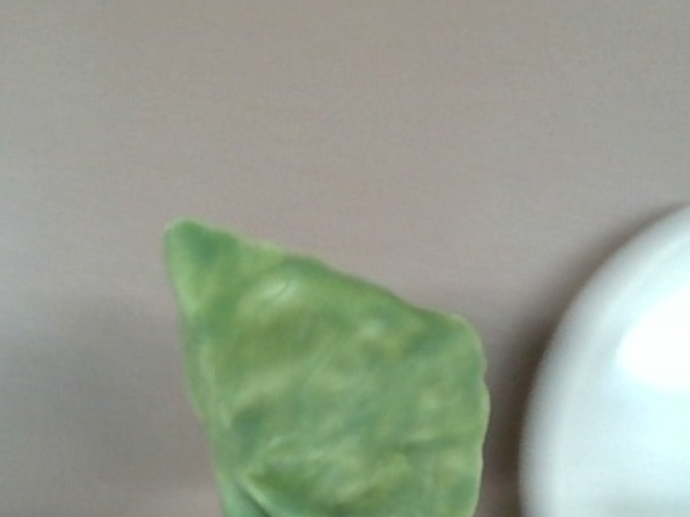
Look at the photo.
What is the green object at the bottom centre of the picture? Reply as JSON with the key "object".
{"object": "lettuce leaf"}
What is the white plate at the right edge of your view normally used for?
It is normally used for holding or serving food.
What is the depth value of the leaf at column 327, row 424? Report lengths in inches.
4.9 in.
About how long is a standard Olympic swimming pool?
50 metres
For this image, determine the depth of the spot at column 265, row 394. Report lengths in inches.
4.9 in.
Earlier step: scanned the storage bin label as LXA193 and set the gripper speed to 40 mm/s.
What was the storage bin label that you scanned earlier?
LXA193
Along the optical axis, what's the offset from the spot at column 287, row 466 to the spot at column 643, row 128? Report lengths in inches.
6.6 in.
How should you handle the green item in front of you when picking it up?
Grip it lightly and lift it slowly, so that it doesn't crease or tear.
